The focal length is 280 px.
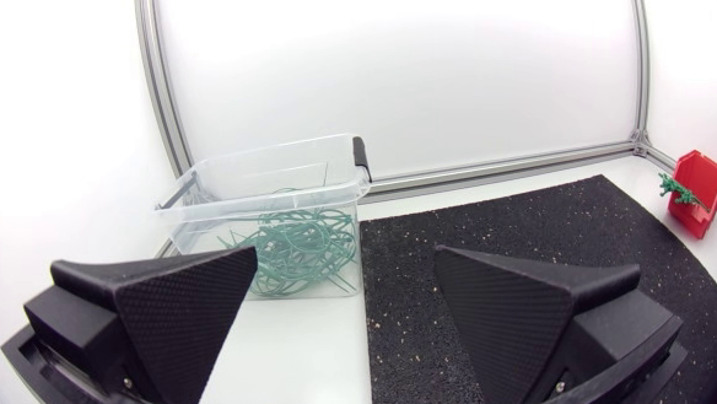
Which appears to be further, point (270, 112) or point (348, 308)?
point (270, 112)

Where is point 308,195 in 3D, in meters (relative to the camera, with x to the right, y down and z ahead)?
(-0.047, -0.006, 0.260)

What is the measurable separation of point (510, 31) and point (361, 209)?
50.6 centimetres

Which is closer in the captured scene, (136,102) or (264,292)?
(264,292)

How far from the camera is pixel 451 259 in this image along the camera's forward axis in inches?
3.79

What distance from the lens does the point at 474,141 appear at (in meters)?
0.57

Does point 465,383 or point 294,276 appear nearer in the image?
point 465,383

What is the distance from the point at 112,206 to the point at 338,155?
1.293ft

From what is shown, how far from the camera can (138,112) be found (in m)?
0.40

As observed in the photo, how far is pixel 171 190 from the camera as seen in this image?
34.0 cm

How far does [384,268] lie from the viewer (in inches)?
15.26

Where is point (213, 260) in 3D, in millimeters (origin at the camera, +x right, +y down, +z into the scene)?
(-42, 18, 73)

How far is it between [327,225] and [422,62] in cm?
38.6

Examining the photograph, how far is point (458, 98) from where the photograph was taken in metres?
0.52

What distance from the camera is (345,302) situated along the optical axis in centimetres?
35.6

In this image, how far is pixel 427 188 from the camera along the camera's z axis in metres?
0.57

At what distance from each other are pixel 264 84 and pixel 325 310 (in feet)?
1.39

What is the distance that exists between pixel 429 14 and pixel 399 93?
0.18m

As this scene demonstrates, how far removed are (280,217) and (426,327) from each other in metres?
0.20

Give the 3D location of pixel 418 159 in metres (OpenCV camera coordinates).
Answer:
(0.129, -0.091, 0.586)

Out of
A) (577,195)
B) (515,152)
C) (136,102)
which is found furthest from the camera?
(515,152)

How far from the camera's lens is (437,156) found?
58.5 centimetres

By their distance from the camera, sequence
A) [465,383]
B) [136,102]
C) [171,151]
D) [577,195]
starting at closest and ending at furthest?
[465,383], [136,102], [577,195], [171,151]
